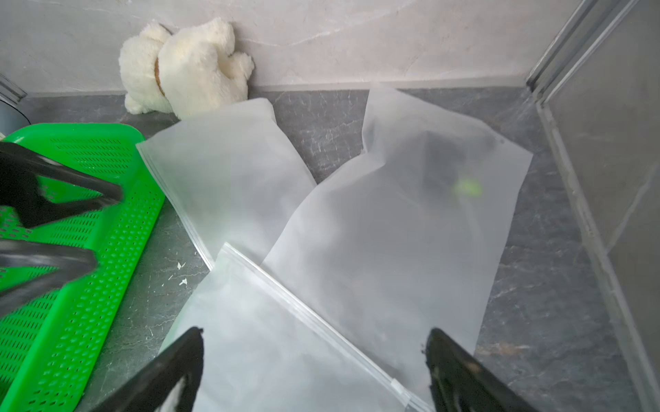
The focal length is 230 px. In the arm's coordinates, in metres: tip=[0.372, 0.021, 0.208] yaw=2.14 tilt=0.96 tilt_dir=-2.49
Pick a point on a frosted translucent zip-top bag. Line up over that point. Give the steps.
Frosted translucent zip-top bag: at (248, 375)
Going straight down, the gripper lands at: (336, 339)
Gap right in the image: about -0.099 m
Gap up in the image: about -0.034 m
Image right, in the arm's axes = (cos(yaw), sin(yaw)) = (cos(2.14), sin(2.14)) = (-0.539, 0.842)
Image up, in the arm's axes = (-sin(yaw), cos(yaw)) = (-0.842, -0.539)
Move = gap right * image right + gap up * image up = -0.099 * (-0.539, 0.842) + (-0.034) * (-0.842, -0.539) = (0.082, -0.065) m
Target = tip + move = (0.372, 0.021) + (0.082, -0.065) = (0.454, -0.044) m
Distance to move = sqrt(0.082^2 + (-0.065)^2) = 0.105 m
Lined up before moving (within 0.02 m)? 0.105 >= 0.02, so no
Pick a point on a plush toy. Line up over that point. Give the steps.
Plush toy: at (184, 73)
Going straight down, the gripper lands at: (336, 339)
Gap right in the image: about -0.206 m
Gap up in the image: about 0.312 m
Image right, in the arm's axes = (cos(yaw), sin(yaw)) = (cos(2.14), sin(2.14)) = (-0.539, 0.842)
Image up, in the arm's axes = (-sin(yaw), cos(yaw)) = (-0.842, -0.539)
Move = gap right * image right + gap up * image up = -0.206 * (-0.539, 0.842) + 0.312 * (-0.842, -0.539) = (-0.152, -0.342) m
Target = tip + move = (0.372, 0.021) + (-0.152, -0.342) = (0.220, -0.321) m
Distance to move = sqrt((-0.152)^2 + (-0.342)^2) = 0.374 m
Lined up before moving (within 0.02 m)? 0.374 >= 0.02, so no
